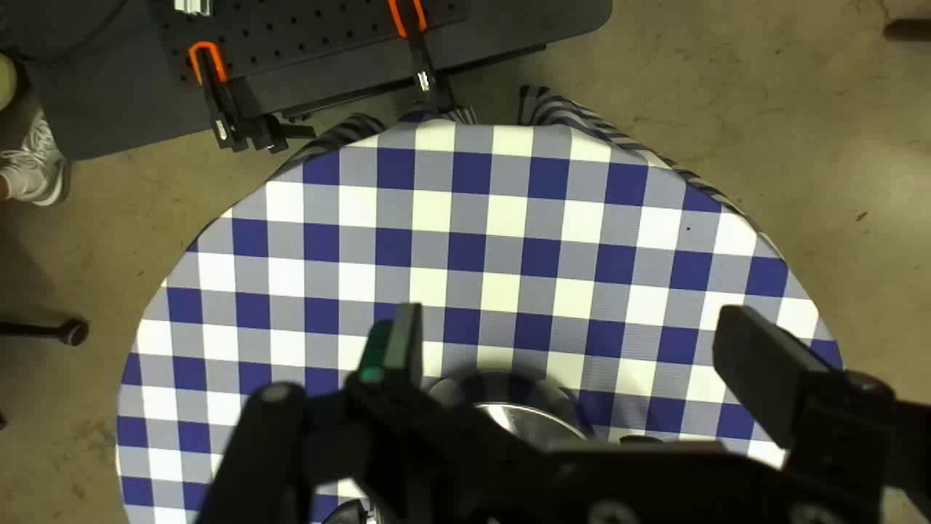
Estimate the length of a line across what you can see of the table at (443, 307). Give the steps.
Physical span ≈ 75.7 cm
Opposite edges: (134, 339), (793, 273)
Apparent span = √((793 - 134)² + (339 - 273)²) = 662 px
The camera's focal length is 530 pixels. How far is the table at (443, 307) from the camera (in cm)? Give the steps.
Depth = focal length × physical span / apparent span = 530 × 75.7 / 662 = 60.6 cm
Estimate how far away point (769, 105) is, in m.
1.244
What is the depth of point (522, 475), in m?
0.082
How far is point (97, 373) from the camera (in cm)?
151.6
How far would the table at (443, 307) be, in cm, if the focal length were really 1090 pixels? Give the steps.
Depth = focal length × physical span / apparent span = 1090 × 75.7 / 662 = 124.6 cm
